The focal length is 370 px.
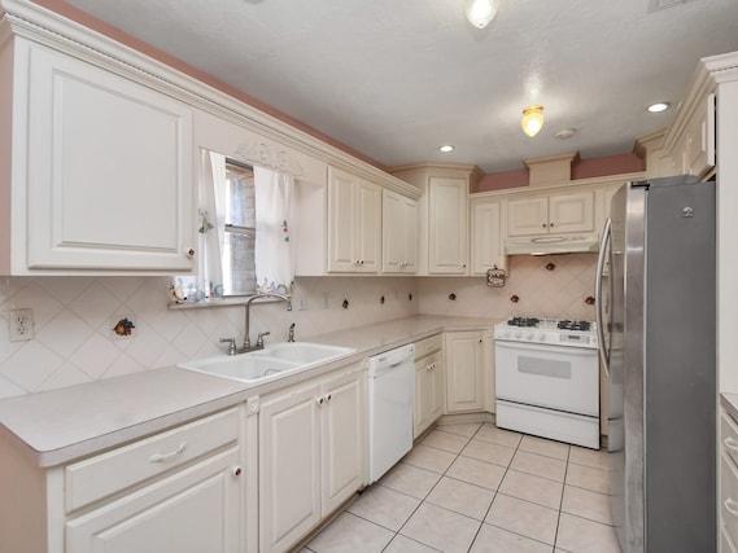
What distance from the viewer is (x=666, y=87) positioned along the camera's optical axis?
88.8 inches

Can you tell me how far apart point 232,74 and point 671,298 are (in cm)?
240

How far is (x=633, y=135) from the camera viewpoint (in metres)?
3.02

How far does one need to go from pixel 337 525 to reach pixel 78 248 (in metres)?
1.85

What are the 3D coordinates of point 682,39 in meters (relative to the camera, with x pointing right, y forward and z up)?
(1.47, 1.81, 1.11)

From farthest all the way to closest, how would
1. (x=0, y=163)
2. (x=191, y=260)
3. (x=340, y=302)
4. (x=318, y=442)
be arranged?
(x=340, y=302) > (x=318, y=442) > (x=191, y=260) > (x=0, y=163)

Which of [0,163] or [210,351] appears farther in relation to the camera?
[210,351]

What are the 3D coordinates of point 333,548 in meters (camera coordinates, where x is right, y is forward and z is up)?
(-0.18, 1.85, -1.36)

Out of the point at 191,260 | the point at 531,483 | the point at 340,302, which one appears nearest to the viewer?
the point at 191,260

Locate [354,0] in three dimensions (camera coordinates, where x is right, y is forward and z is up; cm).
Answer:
(-6, 150, 112)

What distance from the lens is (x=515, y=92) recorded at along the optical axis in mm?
2295

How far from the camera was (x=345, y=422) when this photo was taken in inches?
81.4

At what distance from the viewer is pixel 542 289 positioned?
3740 millimetres

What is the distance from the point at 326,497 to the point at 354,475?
10.5 inches

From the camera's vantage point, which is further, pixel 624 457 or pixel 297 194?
pixel 297 194

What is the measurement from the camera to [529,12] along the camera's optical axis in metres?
1.60

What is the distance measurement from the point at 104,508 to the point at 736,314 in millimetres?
2334

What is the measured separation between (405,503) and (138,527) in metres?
1.57

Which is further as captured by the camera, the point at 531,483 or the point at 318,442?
the point at 531,483

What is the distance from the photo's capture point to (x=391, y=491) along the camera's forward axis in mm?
2355

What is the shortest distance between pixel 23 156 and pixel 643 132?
12.3ft

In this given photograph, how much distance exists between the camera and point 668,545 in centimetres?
163

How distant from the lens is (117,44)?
4.17ft
